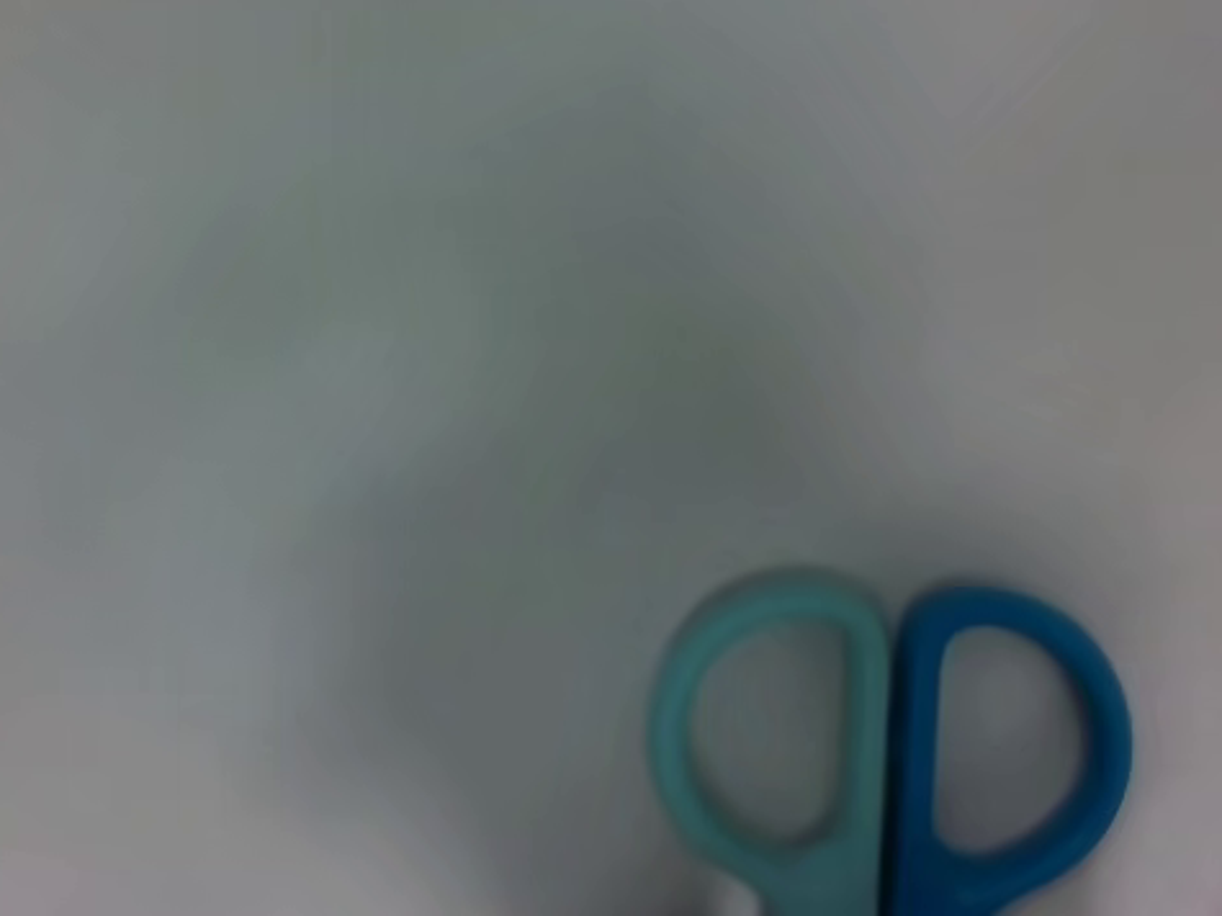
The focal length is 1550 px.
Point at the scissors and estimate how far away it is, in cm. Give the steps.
Position in the image: (881, 858)
Endpoints: (647, 743), (1130, 743)
Apparent size = 1130 - 647 = 483 px
Real size ≈ 5.3 cm
Distance = focal length * real size / apparent size = 1550 * 5.3 / 483 = 17.0 cm
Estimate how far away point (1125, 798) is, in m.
0.174
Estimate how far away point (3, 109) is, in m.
0.178
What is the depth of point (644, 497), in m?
0.176
